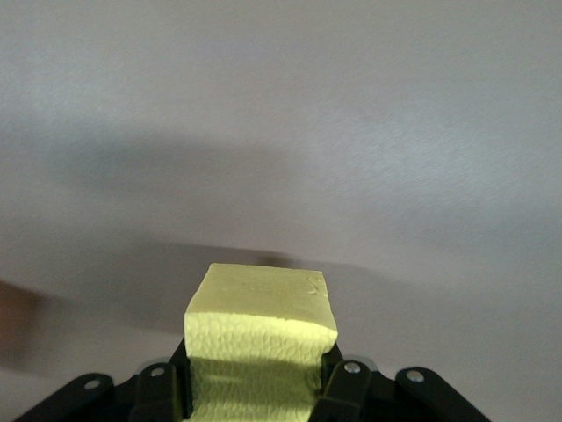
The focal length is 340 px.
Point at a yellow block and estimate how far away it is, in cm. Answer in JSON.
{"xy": [260, 324], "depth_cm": 11.8}
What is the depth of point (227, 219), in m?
0.218
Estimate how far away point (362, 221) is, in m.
0.220
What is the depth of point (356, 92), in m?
0.208
